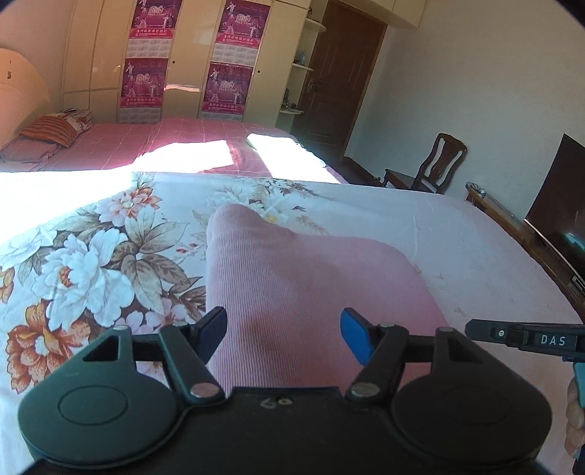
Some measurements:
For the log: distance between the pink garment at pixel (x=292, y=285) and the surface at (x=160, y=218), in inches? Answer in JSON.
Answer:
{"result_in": 8.2}
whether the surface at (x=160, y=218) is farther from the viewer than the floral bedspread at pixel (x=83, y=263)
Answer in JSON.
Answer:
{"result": true}
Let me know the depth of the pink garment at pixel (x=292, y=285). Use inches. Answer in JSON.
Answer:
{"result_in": 9.0}
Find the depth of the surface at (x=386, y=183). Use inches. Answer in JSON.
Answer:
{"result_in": 94.1}
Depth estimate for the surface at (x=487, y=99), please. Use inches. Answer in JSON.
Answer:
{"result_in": 62.3}
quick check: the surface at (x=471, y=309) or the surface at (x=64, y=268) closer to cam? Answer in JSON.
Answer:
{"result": "surface at (x=64, y=268)"}
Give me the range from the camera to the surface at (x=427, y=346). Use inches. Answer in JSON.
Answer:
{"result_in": 3.5}
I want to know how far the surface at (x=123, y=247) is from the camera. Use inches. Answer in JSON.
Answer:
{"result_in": 10.8}
